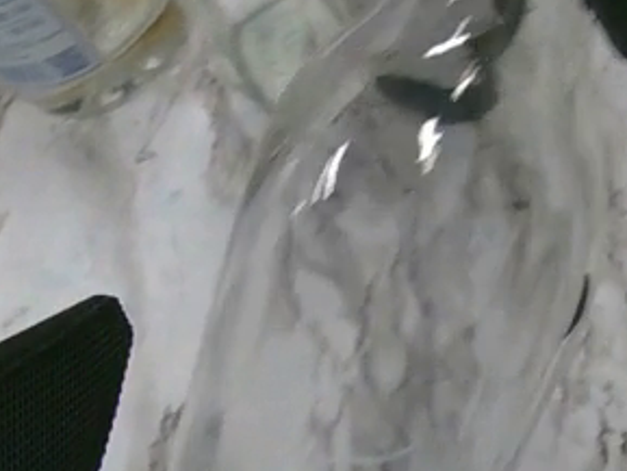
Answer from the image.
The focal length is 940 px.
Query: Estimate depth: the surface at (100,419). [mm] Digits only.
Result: 141
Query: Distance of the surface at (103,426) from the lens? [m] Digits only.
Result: 0.143
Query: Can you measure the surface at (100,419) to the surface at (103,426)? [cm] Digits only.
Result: 0.2
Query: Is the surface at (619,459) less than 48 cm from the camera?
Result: Yes.
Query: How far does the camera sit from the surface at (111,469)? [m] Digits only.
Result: 0.335
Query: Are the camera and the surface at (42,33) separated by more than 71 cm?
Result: No.
